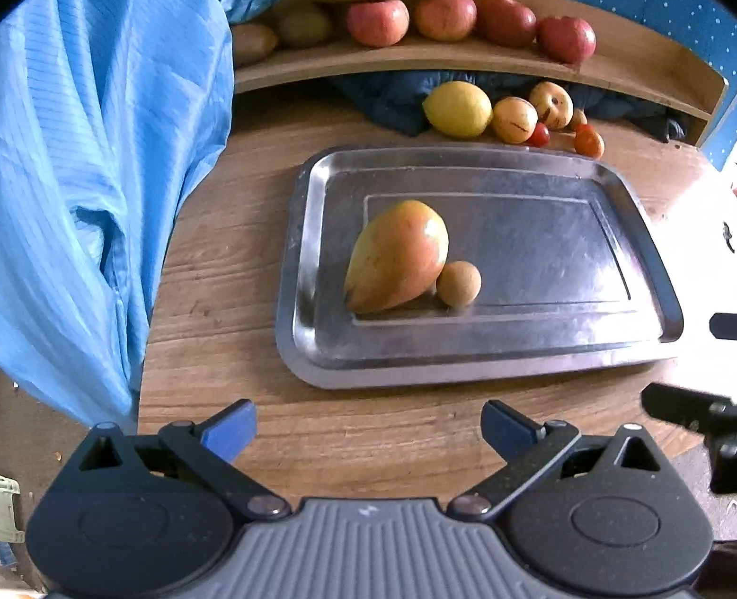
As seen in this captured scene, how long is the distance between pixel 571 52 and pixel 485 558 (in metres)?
0.417

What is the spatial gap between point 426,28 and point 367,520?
384 millimetres

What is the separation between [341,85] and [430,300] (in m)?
0.241

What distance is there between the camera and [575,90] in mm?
292

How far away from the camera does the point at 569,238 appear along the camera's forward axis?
244 millimetres

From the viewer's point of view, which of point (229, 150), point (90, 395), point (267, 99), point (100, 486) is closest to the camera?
point (100, 486)

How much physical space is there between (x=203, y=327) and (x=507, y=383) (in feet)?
0.661

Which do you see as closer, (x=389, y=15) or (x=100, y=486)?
(x=100, y=486)

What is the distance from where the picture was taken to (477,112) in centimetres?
26.7

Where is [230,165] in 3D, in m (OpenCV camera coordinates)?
(-0.130, -0.129, 0.302)

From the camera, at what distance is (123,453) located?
0.063 meters

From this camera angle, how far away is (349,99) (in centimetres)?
33.8

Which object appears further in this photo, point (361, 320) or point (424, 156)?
point (424, 156)

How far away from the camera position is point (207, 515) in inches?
1.94

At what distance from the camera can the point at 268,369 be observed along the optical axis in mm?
210

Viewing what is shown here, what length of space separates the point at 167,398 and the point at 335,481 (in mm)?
124

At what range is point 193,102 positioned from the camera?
0.222 m

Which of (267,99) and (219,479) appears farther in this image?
(267,99)

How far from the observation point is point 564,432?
0.084 metres

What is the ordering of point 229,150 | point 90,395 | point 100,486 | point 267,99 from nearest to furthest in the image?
point 100,486
point 90,395
point 229,150
point 267,99

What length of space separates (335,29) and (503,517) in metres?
0.389

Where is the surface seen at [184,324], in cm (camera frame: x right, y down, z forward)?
(-13.0, 1.6, 22.7)

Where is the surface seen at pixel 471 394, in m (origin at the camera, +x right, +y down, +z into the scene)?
(0.060, 0.055, 0.196)
